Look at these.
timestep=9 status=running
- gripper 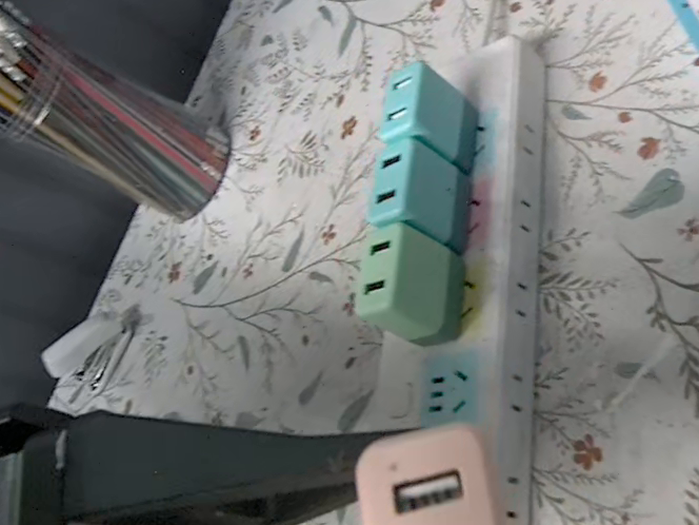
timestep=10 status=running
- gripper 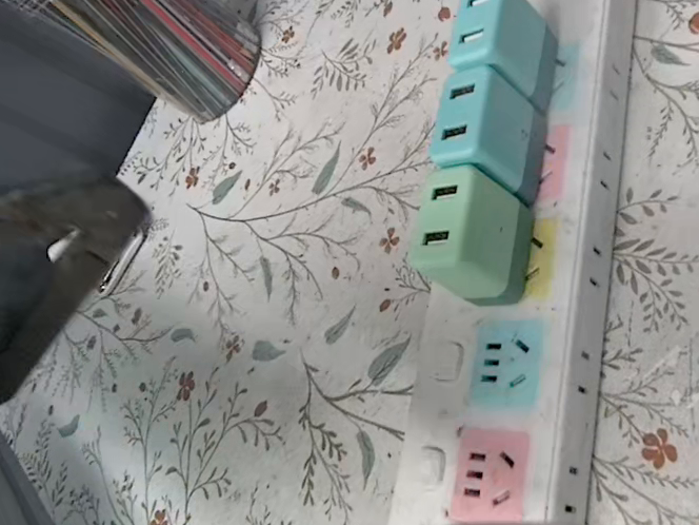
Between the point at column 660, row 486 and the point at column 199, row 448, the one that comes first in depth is the point at column 660, row 486.
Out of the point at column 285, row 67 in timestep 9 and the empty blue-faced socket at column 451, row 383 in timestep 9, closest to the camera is the empty blue-faced socket at column 451, row 383 in timestep 9.
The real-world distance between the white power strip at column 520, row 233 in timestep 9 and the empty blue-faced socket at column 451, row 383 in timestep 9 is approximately 3in.
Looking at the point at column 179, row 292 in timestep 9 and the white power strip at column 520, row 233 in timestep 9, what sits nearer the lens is the white power strip at column 520, row 233 in timestep 9.
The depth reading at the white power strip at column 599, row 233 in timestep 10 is 11in.
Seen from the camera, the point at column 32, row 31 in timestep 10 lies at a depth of 26in.
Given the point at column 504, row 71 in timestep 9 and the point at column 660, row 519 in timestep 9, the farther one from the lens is the point at column 504, row 71 in timestep 9.
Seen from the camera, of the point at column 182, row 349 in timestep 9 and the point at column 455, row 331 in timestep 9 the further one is the point at column 182, row 349 in timestep 9.
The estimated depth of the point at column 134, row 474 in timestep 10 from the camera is 20in.
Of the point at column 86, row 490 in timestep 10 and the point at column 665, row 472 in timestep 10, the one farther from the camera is the point at column 86, row 490 in timestep 10.
